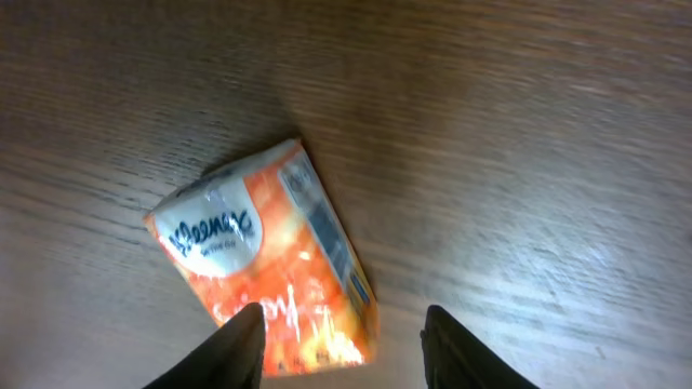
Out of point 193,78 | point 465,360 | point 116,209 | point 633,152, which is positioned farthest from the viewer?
point 116,209

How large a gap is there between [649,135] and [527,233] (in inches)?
1.57

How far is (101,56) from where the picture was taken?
0.116 m

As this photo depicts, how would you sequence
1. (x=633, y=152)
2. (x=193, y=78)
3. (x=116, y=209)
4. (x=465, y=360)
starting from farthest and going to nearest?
(x=116, y=209), (x=193, y=78), (x=633, y=152), (x=465, y=360)

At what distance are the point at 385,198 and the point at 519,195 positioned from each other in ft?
0.132

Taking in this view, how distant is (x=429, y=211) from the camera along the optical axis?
11.3cm

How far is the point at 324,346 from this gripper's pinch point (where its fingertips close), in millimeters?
24

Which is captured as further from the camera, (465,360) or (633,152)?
(633,152)

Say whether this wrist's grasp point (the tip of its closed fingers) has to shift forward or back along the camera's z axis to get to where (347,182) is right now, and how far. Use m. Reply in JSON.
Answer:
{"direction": "forward", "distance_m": 0.021}

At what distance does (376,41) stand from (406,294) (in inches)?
3.46

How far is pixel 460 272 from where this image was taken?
121 mm

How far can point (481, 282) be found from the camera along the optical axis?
121 mm

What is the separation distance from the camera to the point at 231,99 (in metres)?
0.112

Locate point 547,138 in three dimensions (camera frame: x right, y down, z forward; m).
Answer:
(0.056, -0.015, 0.095)

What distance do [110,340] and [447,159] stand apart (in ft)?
0.687

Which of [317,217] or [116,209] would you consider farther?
[116,209]

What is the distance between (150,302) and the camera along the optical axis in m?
0.171

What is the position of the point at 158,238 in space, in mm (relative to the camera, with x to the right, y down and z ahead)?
(-57, 14, 108)

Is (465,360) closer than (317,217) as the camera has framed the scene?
Yes

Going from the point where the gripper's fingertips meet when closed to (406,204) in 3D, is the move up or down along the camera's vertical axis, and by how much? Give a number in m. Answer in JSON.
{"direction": "up", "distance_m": 0.031}

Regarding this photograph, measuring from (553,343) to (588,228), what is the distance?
4.9 cm

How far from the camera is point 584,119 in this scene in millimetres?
91

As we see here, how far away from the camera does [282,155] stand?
0.103m

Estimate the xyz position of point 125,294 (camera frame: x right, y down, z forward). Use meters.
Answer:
(-0.108, 0.050, 0.173)

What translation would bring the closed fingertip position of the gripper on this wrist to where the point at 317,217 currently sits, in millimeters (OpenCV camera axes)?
(-8, -27, 13)

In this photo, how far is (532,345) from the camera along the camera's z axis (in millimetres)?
128
